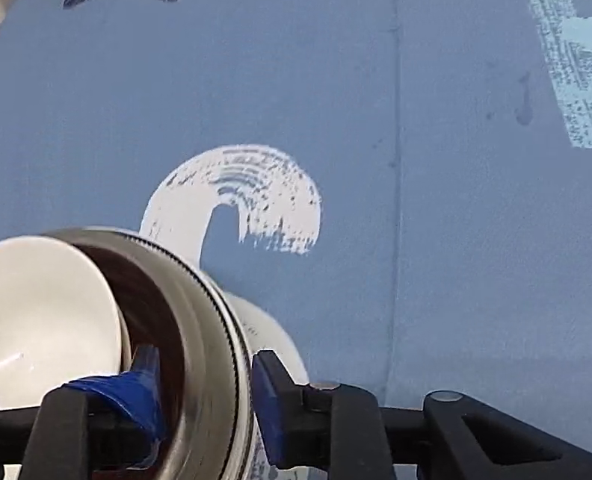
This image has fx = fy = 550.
1. Let me check the distance from point <579, 241> to the steel bowl @ <211, 336>. I need it in inches.
About 6.7 in
2. Let me check the distance from point <291, 322> to point <220, 142>. I need it in inches.
About 4.9 in
3. Let me check the distance from point <561, 166> to point <253, 82>. I need it in inches.
About 7.6 in
